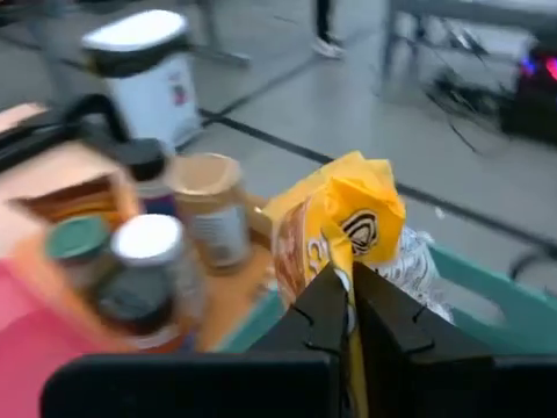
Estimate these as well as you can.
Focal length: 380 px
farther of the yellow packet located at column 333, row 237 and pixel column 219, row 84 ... pixel column 219, row 84
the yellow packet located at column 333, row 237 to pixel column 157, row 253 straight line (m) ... 0.21
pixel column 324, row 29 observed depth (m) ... 3.01
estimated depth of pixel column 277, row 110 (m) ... 2.36
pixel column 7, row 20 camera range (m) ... 3.22
